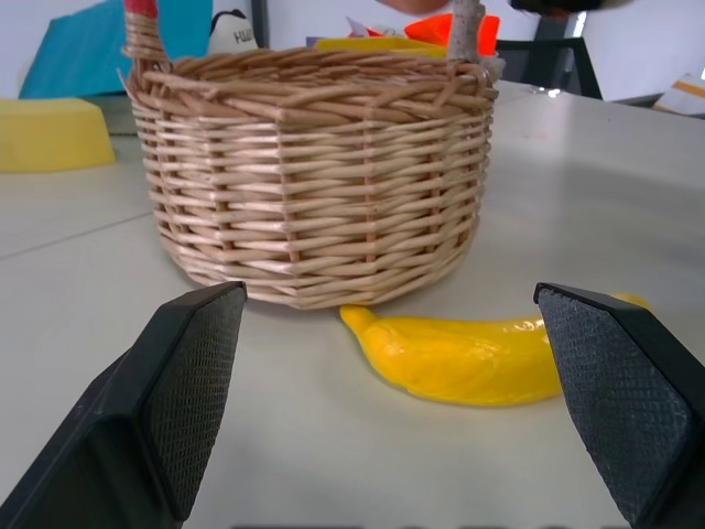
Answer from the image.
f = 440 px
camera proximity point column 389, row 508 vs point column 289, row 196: Point column 389, row 508.
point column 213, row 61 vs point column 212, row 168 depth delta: 9.2 cm.
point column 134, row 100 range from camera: 20.6 cm.
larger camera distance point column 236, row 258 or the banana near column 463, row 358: Point column 236, row 258.
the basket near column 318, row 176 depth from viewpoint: 18.1 cm.
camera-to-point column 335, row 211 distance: 18.8 cm.
